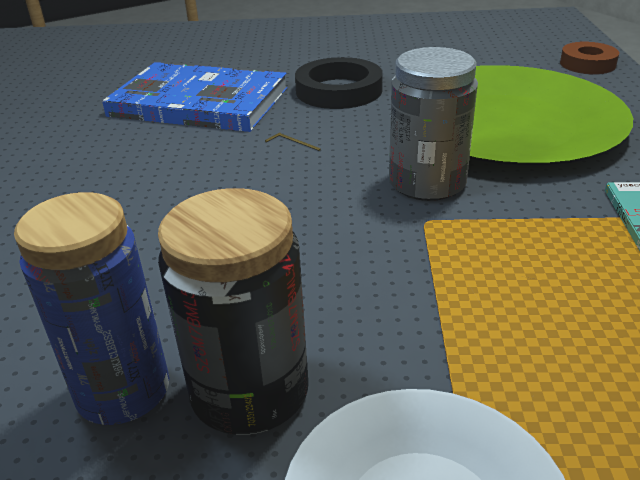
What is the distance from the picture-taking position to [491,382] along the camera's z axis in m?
0.42

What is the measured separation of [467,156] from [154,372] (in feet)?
1.13

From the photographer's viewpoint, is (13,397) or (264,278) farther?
(13,397)

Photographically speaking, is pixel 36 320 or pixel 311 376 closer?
pixel 311 376

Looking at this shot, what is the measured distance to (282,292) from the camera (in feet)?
1.13

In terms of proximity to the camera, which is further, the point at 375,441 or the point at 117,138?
the point at 117,138

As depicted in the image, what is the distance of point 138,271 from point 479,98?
545 millimetres

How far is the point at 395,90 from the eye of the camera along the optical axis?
565 mm

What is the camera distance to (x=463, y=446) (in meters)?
0.37

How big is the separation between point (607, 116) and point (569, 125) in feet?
0.13

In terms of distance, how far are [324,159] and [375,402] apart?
13.65 inches

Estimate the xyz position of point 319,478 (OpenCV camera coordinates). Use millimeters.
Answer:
(0, 131, 355)

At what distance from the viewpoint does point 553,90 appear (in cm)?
77.8

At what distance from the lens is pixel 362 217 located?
590 millimetres

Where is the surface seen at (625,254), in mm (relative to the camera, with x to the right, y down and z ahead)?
(251, 12, 529)

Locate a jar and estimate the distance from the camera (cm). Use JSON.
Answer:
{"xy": [94, 305], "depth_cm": 34.8}

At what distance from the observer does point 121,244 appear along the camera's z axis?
354 mm

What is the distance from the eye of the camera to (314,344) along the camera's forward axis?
460 mm
